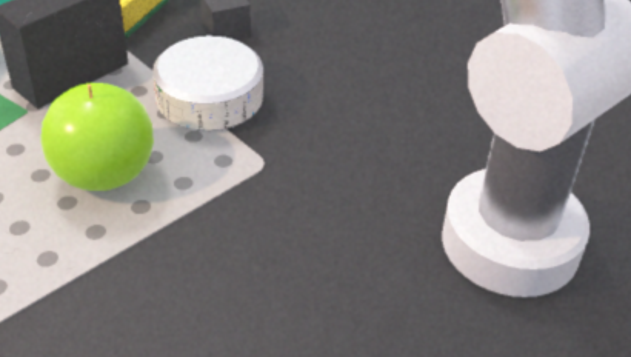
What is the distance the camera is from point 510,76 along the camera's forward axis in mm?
469

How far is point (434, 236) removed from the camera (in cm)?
59.9

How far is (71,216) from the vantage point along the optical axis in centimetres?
59.7

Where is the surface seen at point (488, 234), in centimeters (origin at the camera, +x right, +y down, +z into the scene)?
(11.0, 3.5, 55.4)

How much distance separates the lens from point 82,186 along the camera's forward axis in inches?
23.21

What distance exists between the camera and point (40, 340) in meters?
0.524

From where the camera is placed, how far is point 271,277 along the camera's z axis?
0.566 m

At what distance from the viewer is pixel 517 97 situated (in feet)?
1.549

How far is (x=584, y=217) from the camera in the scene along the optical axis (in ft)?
1.863

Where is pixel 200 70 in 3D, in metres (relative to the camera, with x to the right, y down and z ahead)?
(-0.088, -0.084, 0.665)
